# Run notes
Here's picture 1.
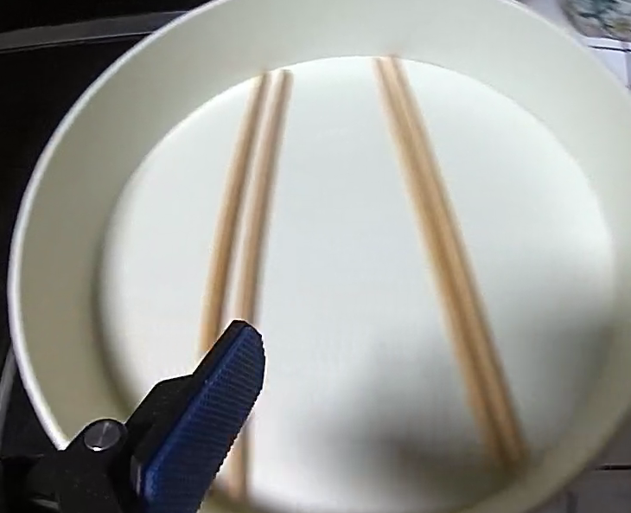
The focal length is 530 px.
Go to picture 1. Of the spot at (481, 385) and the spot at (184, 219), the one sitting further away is the spot at (184, 219).
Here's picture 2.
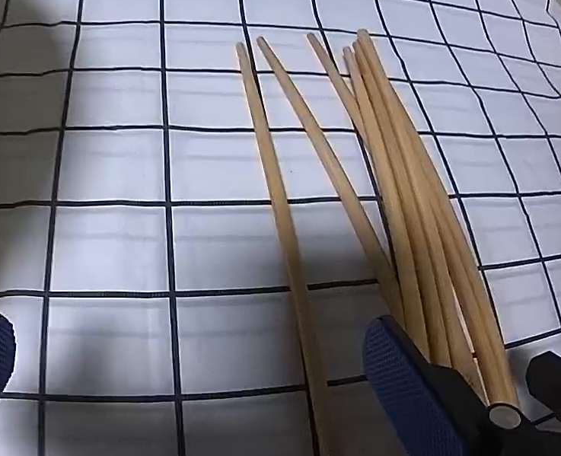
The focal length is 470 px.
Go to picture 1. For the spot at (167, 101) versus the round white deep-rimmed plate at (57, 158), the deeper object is the spot at (167, 101).
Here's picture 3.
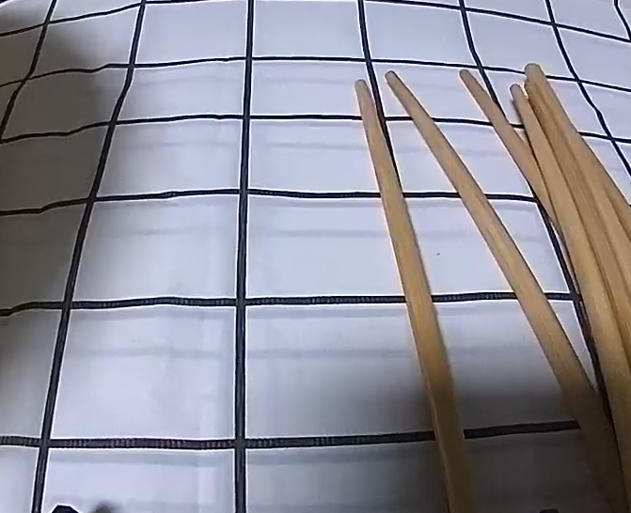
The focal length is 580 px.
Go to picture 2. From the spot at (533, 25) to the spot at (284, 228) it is 12 inches.
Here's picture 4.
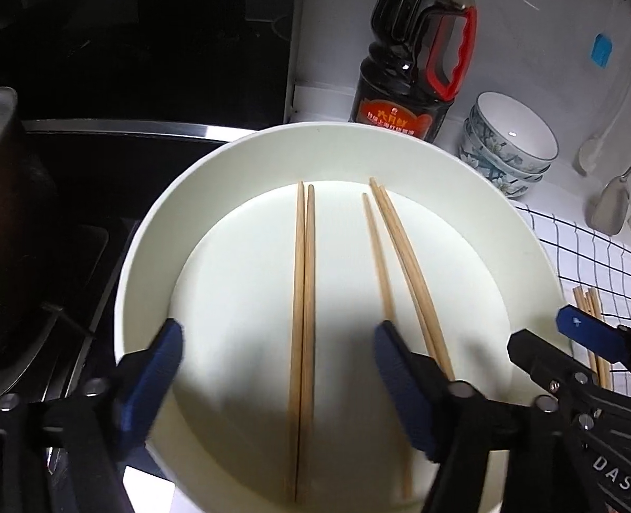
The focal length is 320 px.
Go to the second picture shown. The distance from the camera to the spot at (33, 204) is 7 inches.
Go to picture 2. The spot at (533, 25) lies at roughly 13 inches from the camera.
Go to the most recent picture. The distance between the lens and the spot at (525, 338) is 5 inches.
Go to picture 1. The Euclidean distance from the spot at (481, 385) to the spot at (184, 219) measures 7 inches.
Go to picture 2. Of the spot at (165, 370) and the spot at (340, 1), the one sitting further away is the spot at (340, 1).
